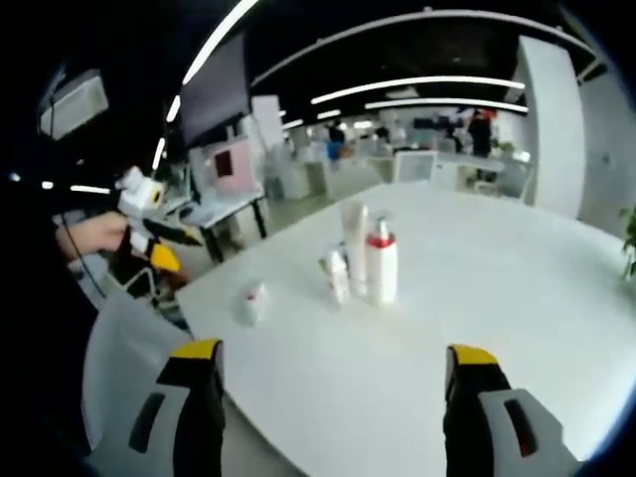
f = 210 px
Operator: How wide is the small bottle near (x=381, y=240) where the fingers would close on it?
Robot: 4.9 cm
